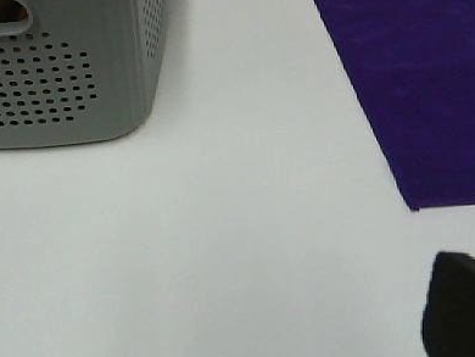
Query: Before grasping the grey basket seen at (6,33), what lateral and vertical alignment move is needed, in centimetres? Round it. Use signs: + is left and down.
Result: [11, 0]
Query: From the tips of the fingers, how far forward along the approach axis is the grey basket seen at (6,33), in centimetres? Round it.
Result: 27
